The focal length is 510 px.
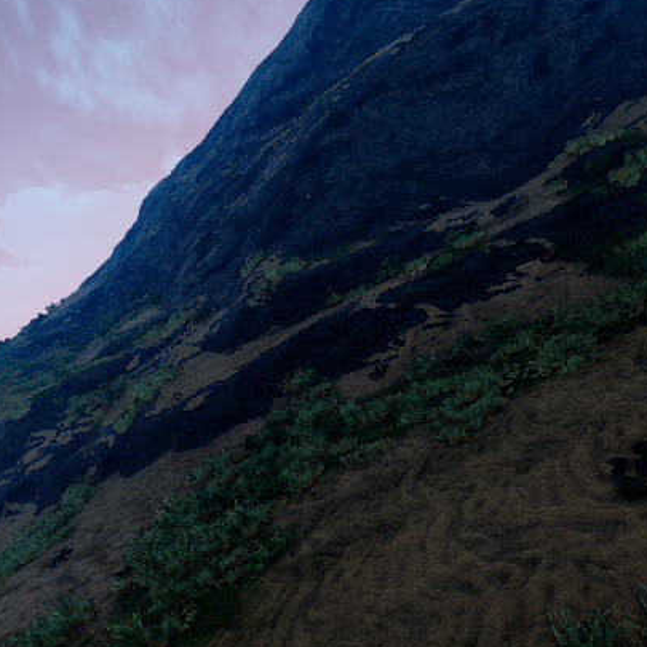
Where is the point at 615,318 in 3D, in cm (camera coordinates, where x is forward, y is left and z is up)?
(734, -438, 6)

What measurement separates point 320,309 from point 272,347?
7.27ft

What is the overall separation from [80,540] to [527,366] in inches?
363

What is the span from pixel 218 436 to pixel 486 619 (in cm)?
990

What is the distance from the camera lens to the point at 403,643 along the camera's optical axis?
306 cm

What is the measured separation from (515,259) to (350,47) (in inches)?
1053

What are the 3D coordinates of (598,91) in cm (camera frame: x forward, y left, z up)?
(1740, -917, 756)

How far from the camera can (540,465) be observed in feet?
14.2

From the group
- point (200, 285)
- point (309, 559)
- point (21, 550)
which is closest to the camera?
point (309, 559)

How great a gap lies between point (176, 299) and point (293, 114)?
51.8 feet

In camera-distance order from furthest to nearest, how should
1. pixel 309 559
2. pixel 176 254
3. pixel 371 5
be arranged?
pixel 371 5
pixel 176 254
pixel 309 559

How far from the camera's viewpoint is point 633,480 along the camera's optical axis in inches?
132

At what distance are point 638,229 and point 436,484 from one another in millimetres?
8446

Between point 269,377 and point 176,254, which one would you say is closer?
point 269,377

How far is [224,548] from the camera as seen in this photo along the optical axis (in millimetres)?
6025

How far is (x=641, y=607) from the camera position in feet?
7.92

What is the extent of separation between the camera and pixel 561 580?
2.87 m

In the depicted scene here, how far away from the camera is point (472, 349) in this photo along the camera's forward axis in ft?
28.1

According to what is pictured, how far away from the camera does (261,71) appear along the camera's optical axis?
43405 millimetres

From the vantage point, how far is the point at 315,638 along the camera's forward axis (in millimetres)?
3573

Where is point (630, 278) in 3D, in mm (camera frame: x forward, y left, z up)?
(8890, -5522, 786)

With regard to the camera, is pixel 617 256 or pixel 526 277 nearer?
pixel 617 256

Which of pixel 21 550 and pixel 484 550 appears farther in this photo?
pixel 21 550
